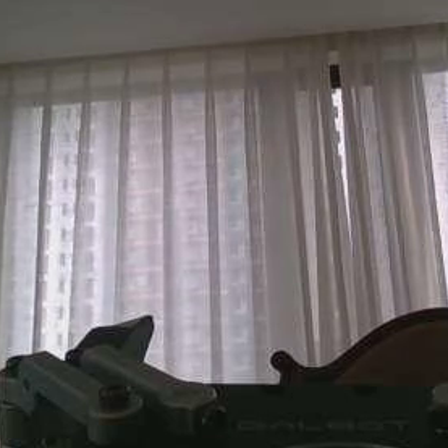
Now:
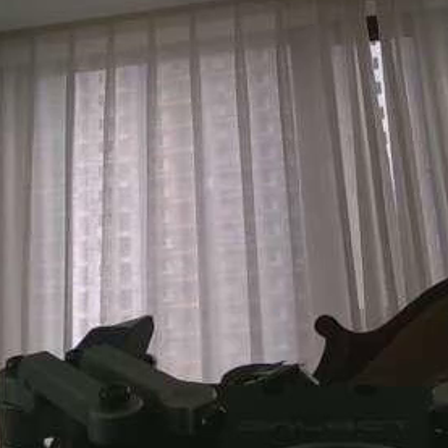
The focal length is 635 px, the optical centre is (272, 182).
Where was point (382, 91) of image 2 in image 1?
[342, 138]
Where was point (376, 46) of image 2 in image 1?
[337, 94]
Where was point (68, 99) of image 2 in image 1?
[44, 133]
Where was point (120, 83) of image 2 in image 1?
[95, 120]
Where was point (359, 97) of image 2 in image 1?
[320, 142]
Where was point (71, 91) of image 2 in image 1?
[47, 126]
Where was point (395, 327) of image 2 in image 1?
[346, 362]
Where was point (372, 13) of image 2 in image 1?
[335, 63]
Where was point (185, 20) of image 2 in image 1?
[159, 62]
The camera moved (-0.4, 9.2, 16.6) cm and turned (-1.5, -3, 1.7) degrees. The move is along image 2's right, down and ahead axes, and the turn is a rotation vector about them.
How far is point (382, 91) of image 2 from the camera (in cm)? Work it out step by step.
In image 1: (342, 138)
Lens distortion: small
Without the rotation = (342, 138) rotated by (1.5, 3, -1.7) degrees = (374, 118)
Parallax in y = 118 - 91 = 27 px
Pixels from centre = 118 - 182 = -64 px
Depth = (focal length · move down - pixels from centre · move ahead) / parallax = (635 · 9.2 - (-64) · 16.6) / 27 = (5842 - (-1062.4)) / 27 = 6904.4 / 27 = 255.7 cm
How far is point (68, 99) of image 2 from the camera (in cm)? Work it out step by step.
In image 1: (44, 133)
Lens distortion: small
Without the rotation = (44, 133) rotated by (1.5, 3, -1.7) degrees = (79, 123)
Parallax in y = 123 - 99 = 24 px
Pixels from centre = 123 - 182 = -59 px
Depth = (focal length · move down - pixels from centre · move ahead) / parallax = (635 · 9.2 - (-59) · 16.6) / 24 = (5842 - (-979.4)) / 24 = 6821.4 / 24 = 284.2 cm
